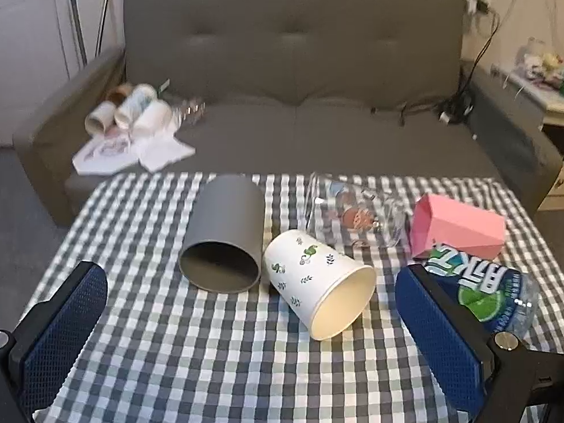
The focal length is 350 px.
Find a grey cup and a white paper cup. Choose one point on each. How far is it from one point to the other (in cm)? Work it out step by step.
Grey cup: at (223, 240), depth ~ 28.0 cm
White paper cup: at (322, 284), depth ~ 24.5 cm
Gap in the image plane ~ 7.9 cm
Depth gap = 28.0 - 24.5 = 3.5 cm
Straight-line distance = sqrt(gap in the image plane**2 + depth gap**2) = sqrt(7.9**2 + 3.5**2) = 8.6 cm
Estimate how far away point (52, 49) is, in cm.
129.2
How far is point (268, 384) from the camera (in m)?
0.235
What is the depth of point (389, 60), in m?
1.048
